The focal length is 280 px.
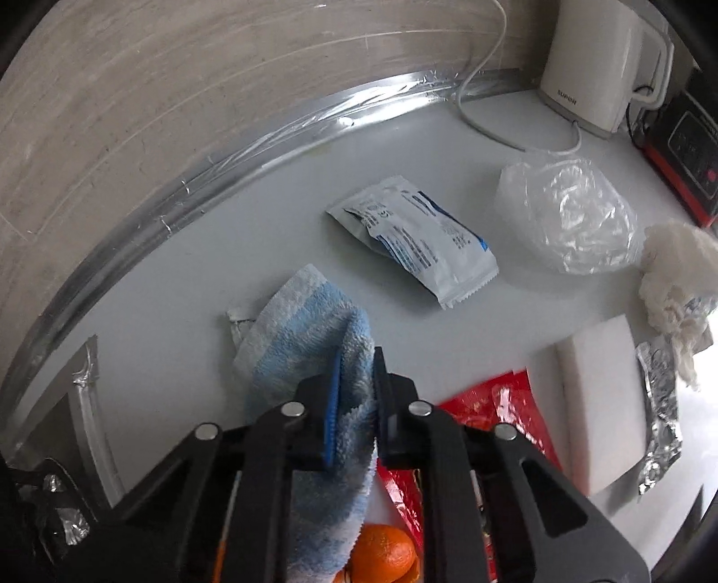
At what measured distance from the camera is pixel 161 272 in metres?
0.18

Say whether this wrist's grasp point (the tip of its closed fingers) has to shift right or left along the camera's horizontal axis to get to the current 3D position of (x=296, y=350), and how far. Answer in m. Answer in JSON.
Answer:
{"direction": "left", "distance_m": 0.028}

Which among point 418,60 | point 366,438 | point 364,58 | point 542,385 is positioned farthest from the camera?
point 418,60

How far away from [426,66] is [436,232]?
22.8 centimetres

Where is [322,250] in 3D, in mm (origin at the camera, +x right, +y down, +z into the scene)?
(-20, -27, 176)

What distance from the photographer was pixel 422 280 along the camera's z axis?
0.474 ft

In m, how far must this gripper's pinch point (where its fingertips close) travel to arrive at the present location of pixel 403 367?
0.03

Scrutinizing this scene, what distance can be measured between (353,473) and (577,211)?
193mm

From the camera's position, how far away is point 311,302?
0.14m

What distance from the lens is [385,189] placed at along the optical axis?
190 millimetres

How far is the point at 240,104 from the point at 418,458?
248 mm

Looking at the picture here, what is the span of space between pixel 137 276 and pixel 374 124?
26.6 cm

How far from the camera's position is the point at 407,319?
0.493ft

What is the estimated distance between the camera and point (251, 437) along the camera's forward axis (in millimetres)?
64

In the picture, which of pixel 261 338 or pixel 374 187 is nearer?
pixel 261 338

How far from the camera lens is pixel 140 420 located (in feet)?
0.44

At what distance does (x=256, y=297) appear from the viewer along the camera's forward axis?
16.6 centimetres

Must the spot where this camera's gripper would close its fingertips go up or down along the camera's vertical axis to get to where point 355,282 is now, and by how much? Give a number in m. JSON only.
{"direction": "up", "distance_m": 0.040}

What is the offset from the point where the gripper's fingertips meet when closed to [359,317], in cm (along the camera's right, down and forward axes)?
(0.3, -2.3, 0.1)

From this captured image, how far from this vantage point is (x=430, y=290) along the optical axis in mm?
144

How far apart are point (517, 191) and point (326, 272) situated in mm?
138

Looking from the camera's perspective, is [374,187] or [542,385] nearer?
[542,385]

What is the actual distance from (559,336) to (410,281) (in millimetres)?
103

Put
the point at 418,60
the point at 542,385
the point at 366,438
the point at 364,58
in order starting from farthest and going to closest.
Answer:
the point at 418,60 > the point at 364,58 > the point at 542,385 > the point at 366,438

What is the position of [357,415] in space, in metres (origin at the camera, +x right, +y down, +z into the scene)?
(0.001, 0.045, 0.093)

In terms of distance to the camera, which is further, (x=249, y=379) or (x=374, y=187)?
(x=374, y=187)

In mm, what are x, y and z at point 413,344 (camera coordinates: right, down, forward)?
(32, 28, 144)
